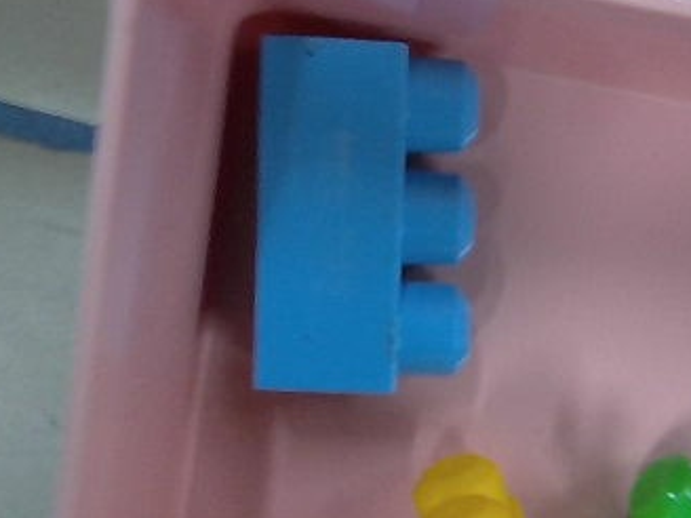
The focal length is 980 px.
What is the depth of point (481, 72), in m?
0.331
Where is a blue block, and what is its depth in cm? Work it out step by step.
Position in the image: (348, 106)
Edge pixels: (358, 393), (371, 42)
Span in pixels = √((371 − 358)² + (393 − 42)²) = 351 px
Actual span ≈ 10.0 cm
Distance from the camera = focal length × actual span ÷ span in pixels = 980 × 10.0 ÷ 351 = 27.9 cm
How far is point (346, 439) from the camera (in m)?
0.336
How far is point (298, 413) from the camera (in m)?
0.333
